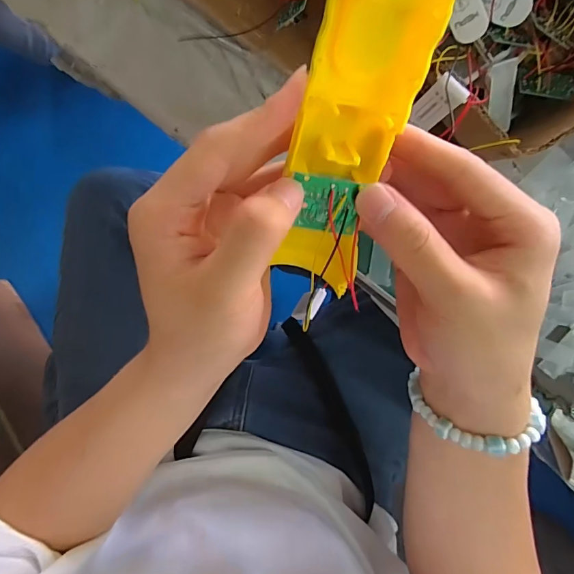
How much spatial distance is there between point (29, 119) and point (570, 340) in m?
1.226

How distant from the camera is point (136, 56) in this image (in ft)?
1.040

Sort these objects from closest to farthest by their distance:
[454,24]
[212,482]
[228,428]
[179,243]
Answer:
[179,243] < [454,24] < [212,482] < [228,428]

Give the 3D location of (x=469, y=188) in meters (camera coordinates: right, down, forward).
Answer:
(0.074, -0.041, 0.167)

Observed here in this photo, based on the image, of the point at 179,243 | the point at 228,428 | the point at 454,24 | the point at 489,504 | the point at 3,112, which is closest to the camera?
the point at 179,243

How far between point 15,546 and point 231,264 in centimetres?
24.3

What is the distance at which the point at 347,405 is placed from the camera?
489 millimetres

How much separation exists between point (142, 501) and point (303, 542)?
0.451 feet

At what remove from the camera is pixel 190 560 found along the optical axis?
0.287m

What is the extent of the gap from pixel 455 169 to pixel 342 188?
46 millimetres

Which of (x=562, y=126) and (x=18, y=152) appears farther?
(x=18, y=152)

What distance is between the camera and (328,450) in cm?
45.4

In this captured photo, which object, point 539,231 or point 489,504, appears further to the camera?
point 489,504

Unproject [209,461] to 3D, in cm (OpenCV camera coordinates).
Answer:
(-7.6, 16.2, 39.5)

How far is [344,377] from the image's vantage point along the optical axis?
50.1 cm

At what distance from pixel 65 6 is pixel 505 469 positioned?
46.0 cm

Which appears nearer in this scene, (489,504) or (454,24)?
(454,24)

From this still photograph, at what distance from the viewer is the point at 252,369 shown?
50.2 centimetres

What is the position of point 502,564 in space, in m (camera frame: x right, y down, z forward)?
(0.137, 0.176, 0.284)

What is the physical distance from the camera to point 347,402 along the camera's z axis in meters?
0.490

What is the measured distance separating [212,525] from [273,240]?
270 mm

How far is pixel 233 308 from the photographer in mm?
153

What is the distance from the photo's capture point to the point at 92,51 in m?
0.309
